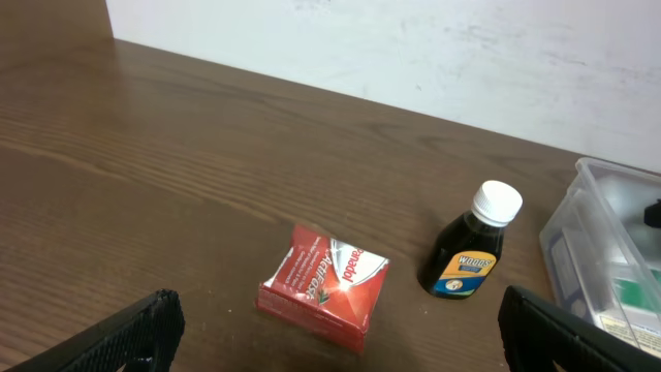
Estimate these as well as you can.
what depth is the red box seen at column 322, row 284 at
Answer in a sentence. The distance between the lens and the red box seen at column 322, row 284 is 24.7 cm.
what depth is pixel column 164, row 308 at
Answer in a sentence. The distance between the lens and pixel column 164, row 308 is 8.7 cm.
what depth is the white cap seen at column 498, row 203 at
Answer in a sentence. The distance between the lens and the white cap seen at column 498, row 203 is 23.3 cm.
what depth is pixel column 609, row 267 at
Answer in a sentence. The distance between the lens and pixel column 609, row 267 is 26.8 cm.
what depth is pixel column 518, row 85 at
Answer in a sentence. The distance between the lens and pixel column 518, row 85 is 54.1 cm.
